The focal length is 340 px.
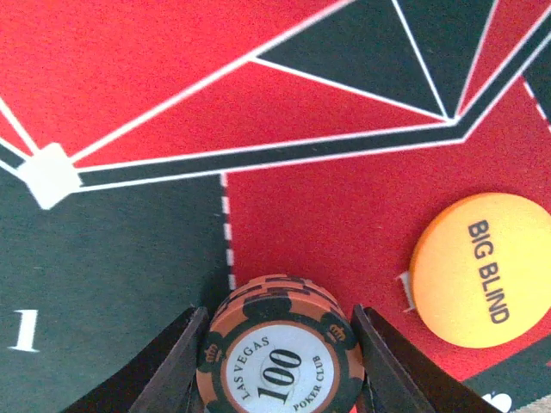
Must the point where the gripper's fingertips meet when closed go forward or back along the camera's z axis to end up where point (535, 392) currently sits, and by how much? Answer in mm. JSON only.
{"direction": "forward", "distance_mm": 19}

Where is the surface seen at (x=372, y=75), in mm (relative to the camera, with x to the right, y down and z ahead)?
(26, -35, 90)

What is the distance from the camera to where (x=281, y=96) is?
0.089 m

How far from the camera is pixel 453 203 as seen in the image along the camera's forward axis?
99 millimetres

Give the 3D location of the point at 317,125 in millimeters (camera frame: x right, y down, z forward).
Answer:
(12, -22, 91)

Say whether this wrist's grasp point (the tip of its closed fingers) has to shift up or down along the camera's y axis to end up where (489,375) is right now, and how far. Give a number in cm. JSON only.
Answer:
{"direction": "down", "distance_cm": 2.2}

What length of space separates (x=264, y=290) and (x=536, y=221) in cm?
8.3

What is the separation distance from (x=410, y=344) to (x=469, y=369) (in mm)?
62

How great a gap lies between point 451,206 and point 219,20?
82 millimetres

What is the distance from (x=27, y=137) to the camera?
0.279ft

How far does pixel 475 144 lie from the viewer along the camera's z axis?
9.6cm

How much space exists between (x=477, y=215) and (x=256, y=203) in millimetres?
64

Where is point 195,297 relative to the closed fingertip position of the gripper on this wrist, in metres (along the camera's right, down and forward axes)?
(-0.024, -0.008, 0.002)

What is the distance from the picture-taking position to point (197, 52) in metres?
0.085

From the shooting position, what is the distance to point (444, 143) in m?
0.095

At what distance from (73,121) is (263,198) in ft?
0.174

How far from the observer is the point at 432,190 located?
3.83 inches

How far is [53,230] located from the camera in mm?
90

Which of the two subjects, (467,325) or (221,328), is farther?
(467,325)

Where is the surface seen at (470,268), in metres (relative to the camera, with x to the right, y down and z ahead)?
(0.059, 0.019, 0.100)

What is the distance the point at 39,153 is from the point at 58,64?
2.3 cm

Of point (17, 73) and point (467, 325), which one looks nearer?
point (17, 73)

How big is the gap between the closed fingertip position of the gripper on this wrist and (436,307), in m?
0.048

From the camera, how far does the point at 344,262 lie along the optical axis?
0.099 m
